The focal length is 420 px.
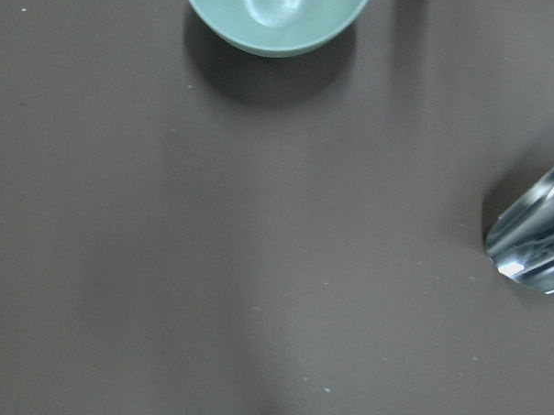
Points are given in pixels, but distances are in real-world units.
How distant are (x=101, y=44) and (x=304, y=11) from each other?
0.160 meters

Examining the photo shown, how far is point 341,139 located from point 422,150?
0.210 feet

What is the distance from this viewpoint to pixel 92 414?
0.326 m

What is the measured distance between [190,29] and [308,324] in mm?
249

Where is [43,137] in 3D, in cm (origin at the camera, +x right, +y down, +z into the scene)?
(-18.1, -5.4, 33.0)

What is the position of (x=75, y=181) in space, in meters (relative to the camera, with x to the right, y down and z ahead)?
(-0.156, -0.020, 0.328)

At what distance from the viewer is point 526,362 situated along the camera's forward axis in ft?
1.083

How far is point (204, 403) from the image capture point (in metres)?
0.327

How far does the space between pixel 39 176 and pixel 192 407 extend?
0.214m

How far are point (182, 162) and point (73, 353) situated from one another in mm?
169

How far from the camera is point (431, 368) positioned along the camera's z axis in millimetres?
330

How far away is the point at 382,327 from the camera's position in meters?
0.330

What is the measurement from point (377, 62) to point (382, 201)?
0.358ft

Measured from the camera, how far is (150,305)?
327 millimetres

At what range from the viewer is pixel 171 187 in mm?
329

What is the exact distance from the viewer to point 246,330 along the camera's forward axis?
32.8 cm

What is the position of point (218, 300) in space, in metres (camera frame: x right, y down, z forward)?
(-0.045, 0.072, 0.328)

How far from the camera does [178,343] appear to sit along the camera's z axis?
12.88 inches
